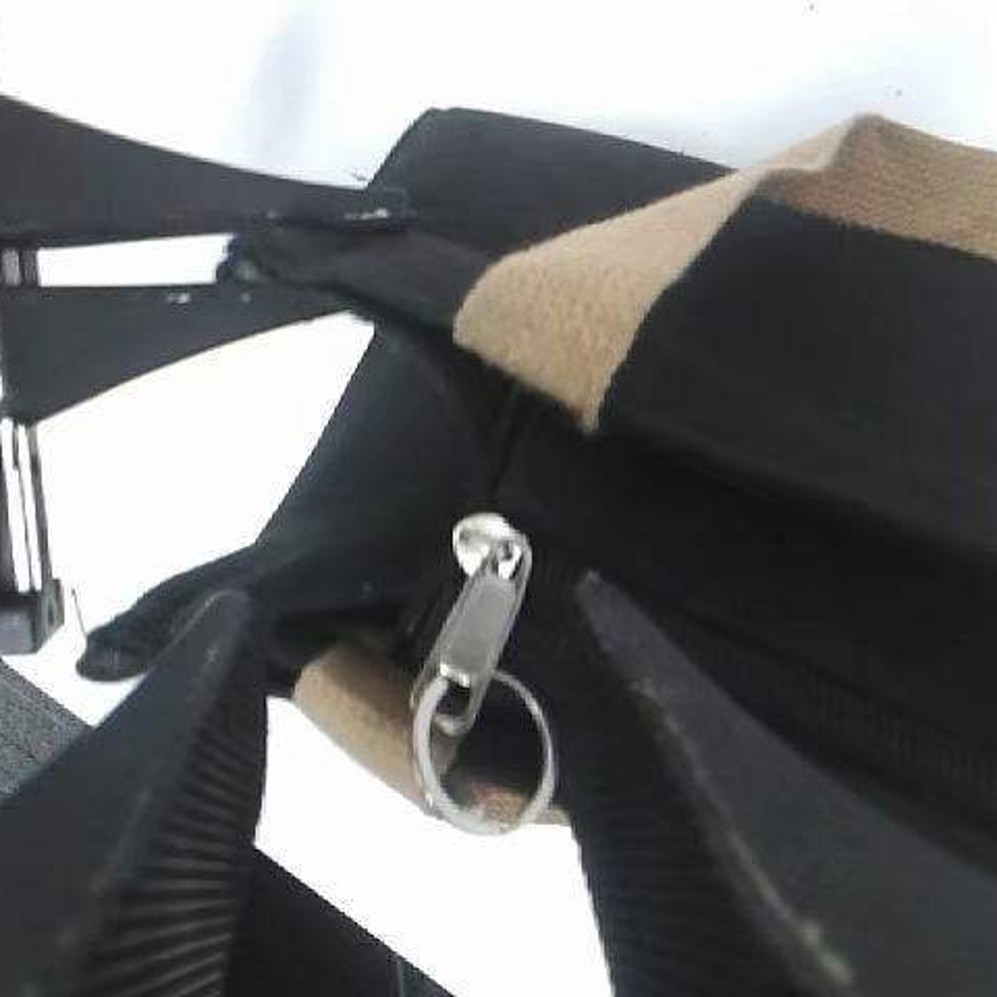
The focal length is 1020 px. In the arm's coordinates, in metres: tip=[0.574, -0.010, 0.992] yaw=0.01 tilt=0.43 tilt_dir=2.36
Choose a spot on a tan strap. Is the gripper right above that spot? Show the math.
Tan strap: at (555, 312)
Going straight down, the gripper lands at: (464, 616)
Error right in the picture ≈ 0.010 m
Error up in the picture ≈ 0.044 m
Picture right, in the arm's axes = (cos(yaw), sin(yaw)) = (cos(0.01), sin(0.01)) = (1.000, 0.010)
Picture up, in the arm's axes = (-sin(yaw), cos(yaw)) = (-0.010, 1.000)
Move = error right × picture right + error up × picture up = 0.010 × (1.000, 0.010) + 0.044 × (-0.010, 1.000) = (0.010, 0.044) m
Target = tip + move = (0.574, -0.010) + (0.010, 0.044) = (0.584, 0.034) m
Distance to move = √(0.010² + 0.044²) = 0.045 m
Lined up (within 0.02 m)? 0.045 ≥ 0.02, so no
